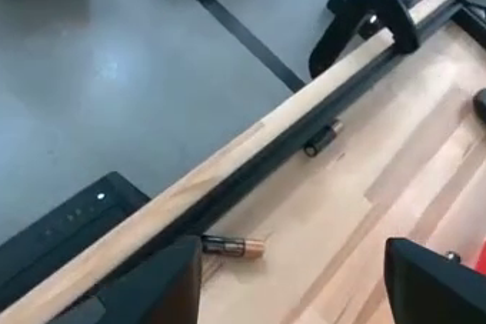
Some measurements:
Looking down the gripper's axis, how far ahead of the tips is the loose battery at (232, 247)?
The loose battery at (232, 247): 21.4 cm.
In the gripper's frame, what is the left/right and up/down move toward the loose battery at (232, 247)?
It's 3.0 cm to the left and 11.1 cm down.
